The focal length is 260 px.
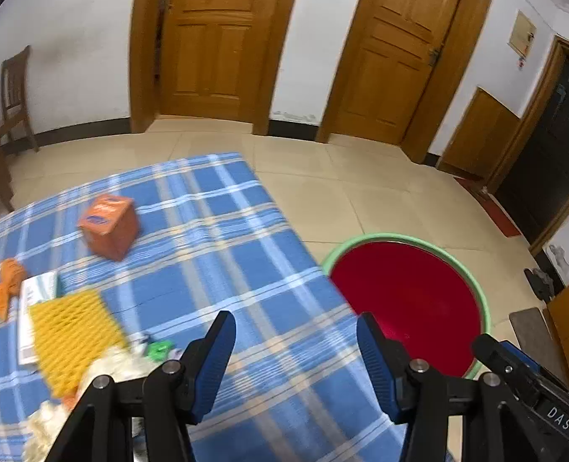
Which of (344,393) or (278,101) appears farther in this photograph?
(278,101)

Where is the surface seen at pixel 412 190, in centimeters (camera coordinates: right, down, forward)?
(85.6, -28.5, 157.9)

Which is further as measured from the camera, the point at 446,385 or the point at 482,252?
the point at 482,252

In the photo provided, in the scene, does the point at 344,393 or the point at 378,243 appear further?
the point at 378,243

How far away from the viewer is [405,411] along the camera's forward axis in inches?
2.17

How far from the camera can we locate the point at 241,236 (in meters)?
0.27

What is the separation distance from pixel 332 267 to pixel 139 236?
0.720 feet

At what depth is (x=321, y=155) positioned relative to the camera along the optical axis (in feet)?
5.37

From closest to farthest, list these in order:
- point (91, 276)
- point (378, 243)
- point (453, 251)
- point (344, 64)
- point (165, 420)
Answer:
point (165, 420) → point (91, 276) → point (378, 243) → point (453, 251) → point (344, 64)

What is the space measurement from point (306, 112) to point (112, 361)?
1.76m

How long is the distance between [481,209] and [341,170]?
130.6 centimetres

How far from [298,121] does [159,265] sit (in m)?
1.65

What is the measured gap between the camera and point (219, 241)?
0.26 metres

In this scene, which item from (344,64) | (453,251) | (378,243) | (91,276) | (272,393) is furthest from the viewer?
(344,64)

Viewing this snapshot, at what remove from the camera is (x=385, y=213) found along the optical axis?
51.92 inches

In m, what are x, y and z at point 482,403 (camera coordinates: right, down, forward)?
(0.058, 0.050, 0.045)

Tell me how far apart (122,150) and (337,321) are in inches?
66.32

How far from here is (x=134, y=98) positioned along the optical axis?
1354 millimetres

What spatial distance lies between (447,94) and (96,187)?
218.1 cm

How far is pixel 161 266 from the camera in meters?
0.22

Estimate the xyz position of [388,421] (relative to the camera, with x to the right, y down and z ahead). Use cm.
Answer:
(8.1, 15.0, 15.1)

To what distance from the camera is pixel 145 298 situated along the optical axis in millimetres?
198

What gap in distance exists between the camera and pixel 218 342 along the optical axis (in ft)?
0.30
